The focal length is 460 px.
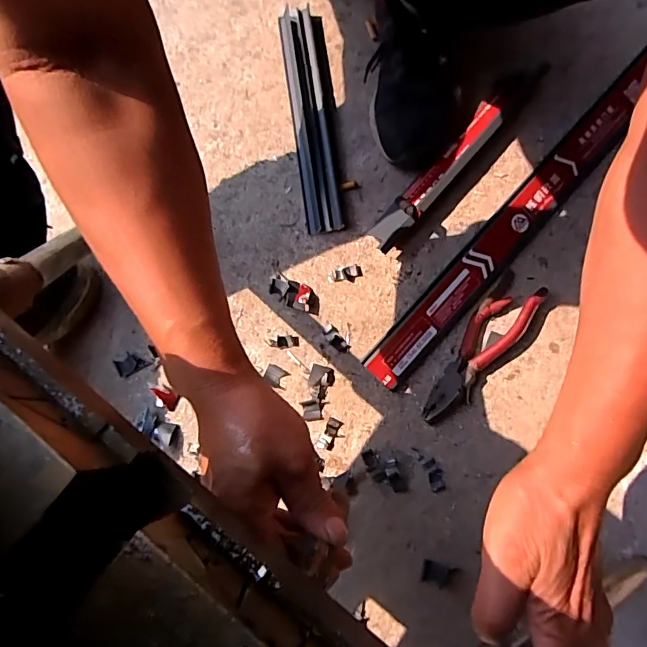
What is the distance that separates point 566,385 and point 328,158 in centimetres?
42.1

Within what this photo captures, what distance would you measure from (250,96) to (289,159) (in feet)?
0.367

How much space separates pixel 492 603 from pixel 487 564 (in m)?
0.020

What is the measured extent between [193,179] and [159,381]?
1.043 ft

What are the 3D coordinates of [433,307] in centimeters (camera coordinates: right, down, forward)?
(12.9, -1.9, 53.1)

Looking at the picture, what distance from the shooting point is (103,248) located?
298mm

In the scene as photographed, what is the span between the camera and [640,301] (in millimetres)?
251

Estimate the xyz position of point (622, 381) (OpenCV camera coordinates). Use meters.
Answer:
(0.173, 0.034, 0.259)

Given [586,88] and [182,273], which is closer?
[182,273]

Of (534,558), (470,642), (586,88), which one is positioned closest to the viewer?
(534,558)

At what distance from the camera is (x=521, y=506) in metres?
0.274

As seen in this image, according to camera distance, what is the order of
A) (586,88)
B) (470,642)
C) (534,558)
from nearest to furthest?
(534,558), (470,642), (586,88)

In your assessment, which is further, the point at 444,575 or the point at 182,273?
the point at 444,575

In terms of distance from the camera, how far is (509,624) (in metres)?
0.264

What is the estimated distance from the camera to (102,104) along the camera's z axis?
0.894ft

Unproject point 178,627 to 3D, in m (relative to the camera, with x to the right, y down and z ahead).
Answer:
(-0.047, 0.100, 0.158)

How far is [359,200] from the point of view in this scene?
58.6 centimetres

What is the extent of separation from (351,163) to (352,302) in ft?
0.604

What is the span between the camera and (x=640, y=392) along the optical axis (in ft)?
0.840

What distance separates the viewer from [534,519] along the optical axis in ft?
0.875

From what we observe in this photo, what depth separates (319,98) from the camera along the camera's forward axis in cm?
60.6

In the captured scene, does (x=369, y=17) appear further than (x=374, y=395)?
Yes

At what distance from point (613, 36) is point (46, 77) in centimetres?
69.3
